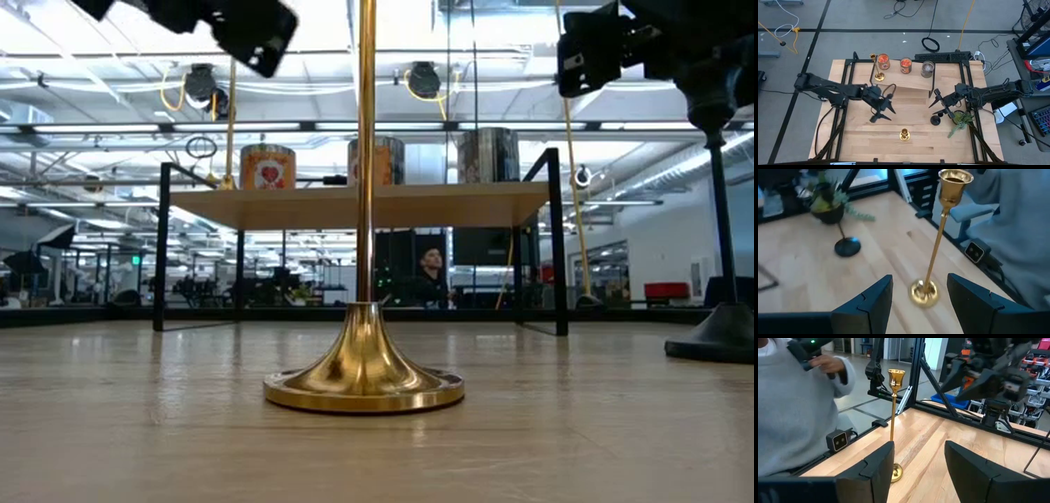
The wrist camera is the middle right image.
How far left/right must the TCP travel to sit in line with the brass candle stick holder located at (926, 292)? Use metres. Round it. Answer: Right by 0.03 m.
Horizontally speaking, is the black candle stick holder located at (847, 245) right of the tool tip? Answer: Nope.
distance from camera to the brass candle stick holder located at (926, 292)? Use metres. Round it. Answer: 0.31 m.
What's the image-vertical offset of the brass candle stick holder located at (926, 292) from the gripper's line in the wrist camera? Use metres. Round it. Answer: Down by 0.13 m.
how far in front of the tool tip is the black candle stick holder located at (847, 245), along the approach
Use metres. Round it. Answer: 0.27 m.
